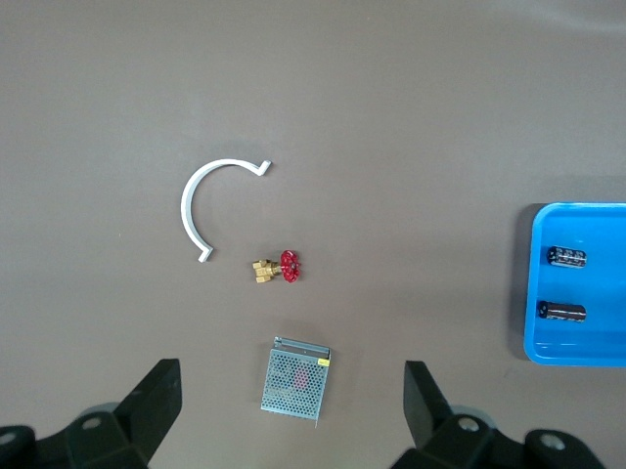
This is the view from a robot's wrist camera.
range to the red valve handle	60.2 centimeters.
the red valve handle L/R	Left.
